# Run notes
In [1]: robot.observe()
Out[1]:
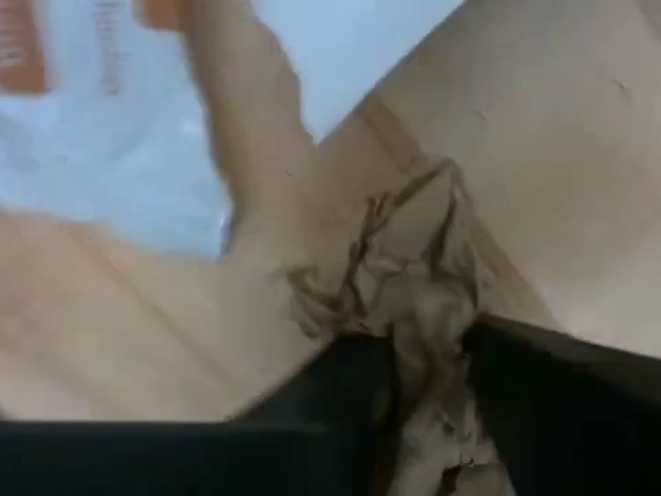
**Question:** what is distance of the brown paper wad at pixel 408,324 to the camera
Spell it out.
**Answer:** Ten centimetres.

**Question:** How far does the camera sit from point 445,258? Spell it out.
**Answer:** Ten centimetres.

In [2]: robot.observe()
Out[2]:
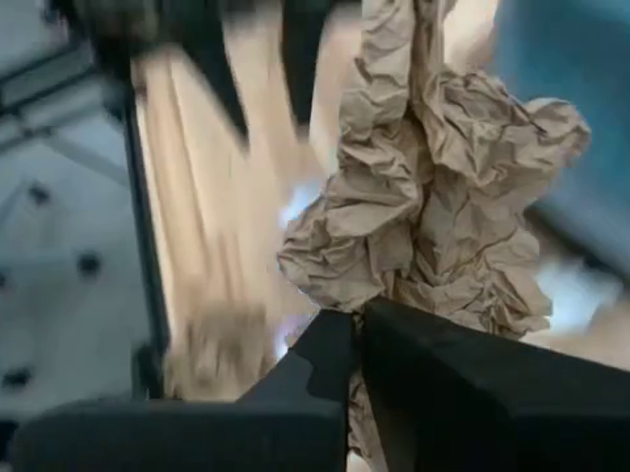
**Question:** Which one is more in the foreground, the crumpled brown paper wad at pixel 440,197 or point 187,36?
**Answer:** The crumpled brown paper wad at pixel 440,197.

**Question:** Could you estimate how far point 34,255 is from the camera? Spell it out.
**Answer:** One hundred forty-one centimetres.

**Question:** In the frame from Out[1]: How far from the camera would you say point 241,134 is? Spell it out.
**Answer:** Ten centimetres.

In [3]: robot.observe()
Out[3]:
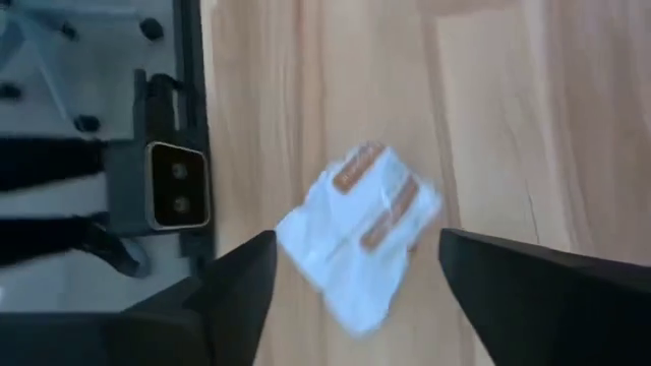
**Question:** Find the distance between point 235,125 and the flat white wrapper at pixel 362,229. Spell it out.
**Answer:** Ten centimetres.

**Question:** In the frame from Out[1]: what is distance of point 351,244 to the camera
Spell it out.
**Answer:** Eleven centimetres.

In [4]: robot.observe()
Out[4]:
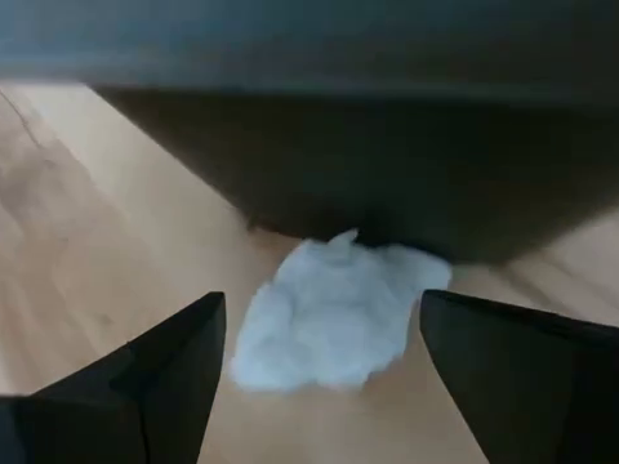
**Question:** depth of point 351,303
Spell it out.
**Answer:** Thirteen centimetres.

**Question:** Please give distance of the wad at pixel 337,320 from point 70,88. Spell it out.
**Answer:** Twenty-one centimetres.

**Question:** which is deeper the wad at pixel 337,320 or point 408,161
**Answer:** The wad at pixel 337,320.

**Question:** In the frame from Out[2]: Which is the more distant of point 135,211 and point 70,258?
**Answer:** Point 70,258.

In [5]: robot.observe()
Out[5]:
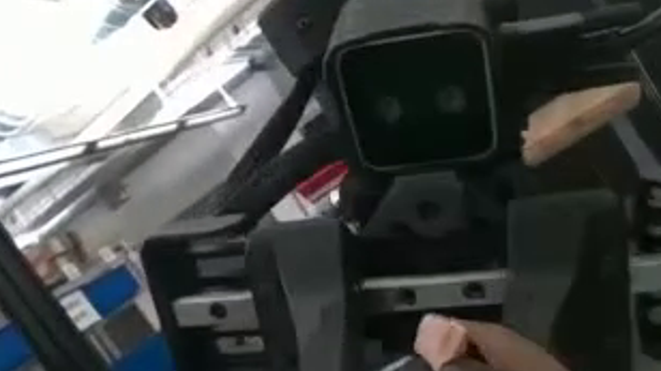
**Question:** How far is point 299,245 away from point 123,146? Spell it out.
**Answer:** Five hundred fourteen centimetres.

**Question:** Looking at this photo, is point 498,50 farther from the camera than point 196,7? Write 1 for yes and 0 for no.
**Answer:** 0

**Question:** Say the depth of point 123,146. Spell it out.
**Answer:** Five hundred eleven centimetres.

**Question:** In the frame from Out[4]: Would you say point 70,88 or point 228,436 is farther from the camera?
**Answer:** Point 70,88.

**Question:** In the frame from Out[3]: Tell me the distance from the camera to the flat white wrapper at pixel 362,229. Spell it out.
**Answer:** Sixteen centimetres.

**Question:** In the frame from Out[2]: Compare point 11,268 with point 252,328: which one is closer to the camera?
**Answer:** Point 252,328.

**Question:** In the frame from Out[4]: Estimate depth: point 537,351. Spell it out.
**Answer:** Seven centimetres.

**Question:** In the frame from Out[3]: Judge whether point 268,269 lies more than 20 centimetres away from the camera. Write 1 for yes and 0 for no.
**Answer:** 0

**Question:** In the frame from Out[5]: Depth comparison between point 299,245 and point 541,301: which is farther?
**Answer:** Point 299,245.

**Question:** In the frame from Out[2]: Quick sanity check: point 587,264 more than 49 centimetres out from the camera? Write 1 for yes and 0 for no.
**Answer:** 0

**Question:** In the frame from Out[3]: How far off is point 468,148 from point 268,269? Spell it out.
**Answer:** Thirteen centimetres.

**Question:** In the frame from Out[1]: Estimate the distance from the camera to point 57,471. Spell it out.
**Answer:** Four centimetres.

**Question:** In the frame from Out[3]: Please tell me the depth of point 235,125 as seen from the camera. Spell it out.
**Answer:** Twenty centimetres.

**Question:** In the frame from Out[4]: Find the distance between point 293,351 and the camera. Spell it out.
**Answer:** Fourteen centimetres.

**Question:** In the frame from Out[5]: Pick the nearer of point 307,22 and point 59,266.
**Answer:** Point 307,22.

